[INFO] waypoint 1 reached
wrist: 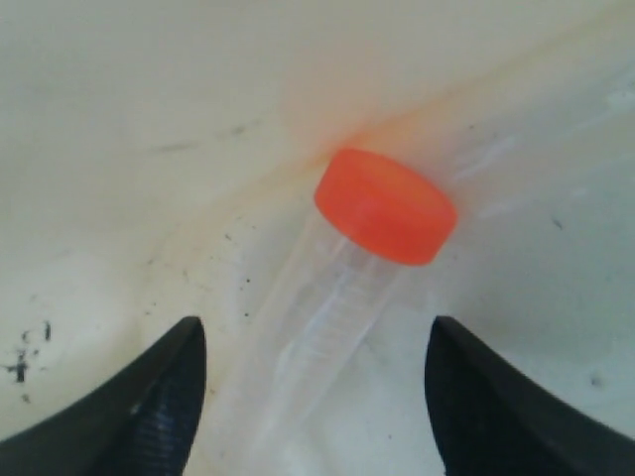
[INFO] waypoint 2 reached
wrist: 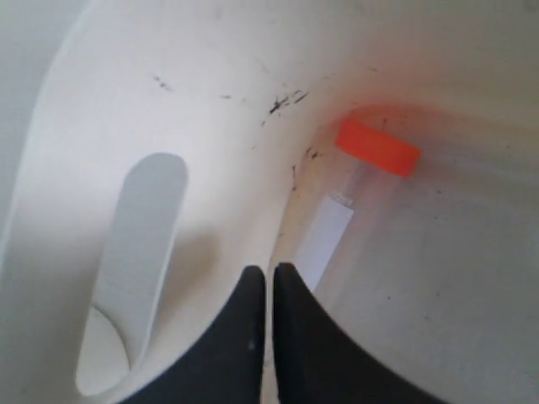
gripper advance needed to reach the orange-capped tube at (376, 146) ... 6.6cm
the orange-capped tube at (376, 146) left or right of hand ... right
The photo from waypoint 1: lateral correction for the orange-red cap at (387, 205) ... right
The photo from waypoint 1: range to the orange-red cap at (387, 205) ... 11.0cm
